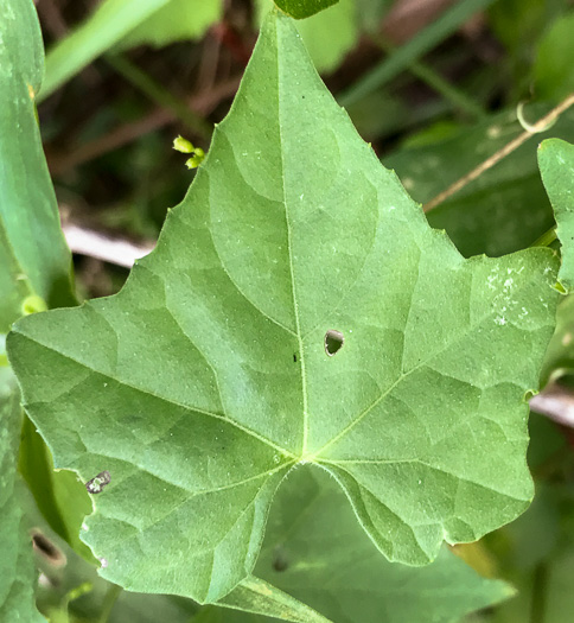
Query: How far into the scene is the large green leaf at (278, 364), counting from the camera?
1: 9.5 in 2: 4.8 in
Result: 2
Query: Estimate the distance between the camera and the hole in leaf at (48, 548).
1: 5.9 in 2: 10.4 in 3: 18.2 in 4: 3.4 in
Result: 1
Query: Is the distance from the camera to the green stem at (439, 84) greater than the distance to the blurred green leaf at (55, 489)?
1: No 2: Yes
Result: 2
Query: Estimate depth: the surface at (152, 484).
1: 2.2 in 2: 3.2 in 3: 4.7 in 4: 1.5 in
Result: 3
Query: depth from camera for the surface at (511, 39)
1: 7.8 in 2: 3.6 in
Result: 1
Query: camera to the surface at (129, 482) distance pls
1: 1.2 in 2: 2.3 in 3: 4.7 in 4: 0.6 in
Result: 3
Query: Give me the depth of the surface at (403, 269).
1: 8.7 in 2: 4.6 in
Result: 2
